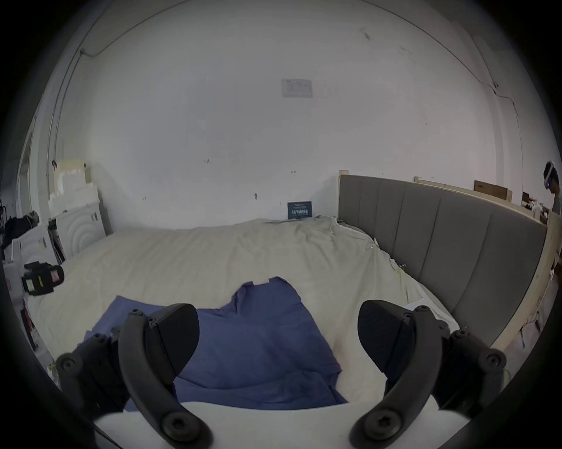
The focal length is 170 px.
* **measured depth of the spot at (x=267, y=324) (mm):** 355
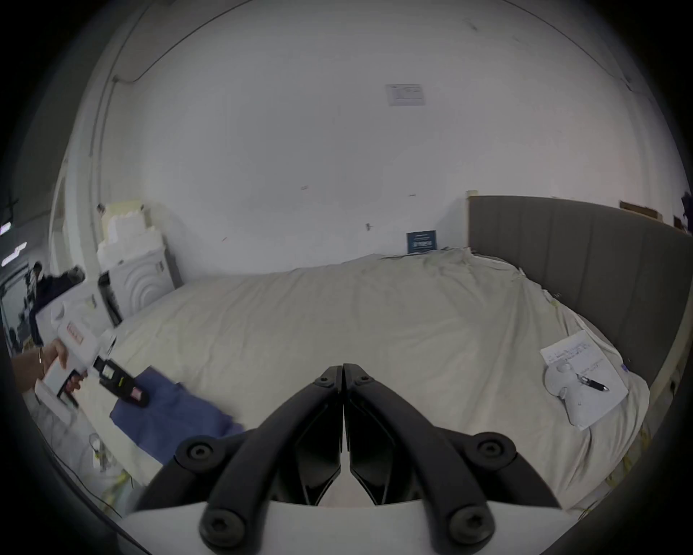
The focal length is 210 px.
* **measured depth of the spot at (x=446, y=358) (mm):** 365
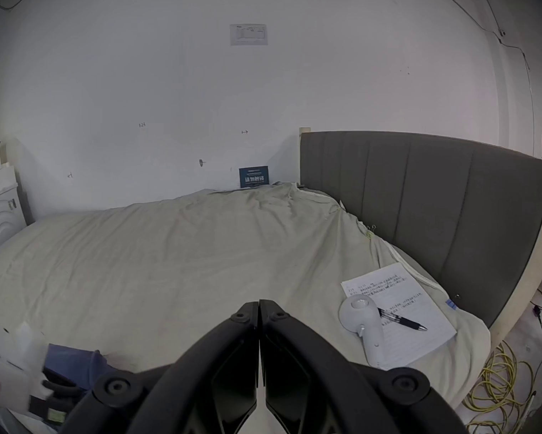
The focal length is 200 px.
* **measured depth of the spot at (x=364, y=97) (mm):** 1173
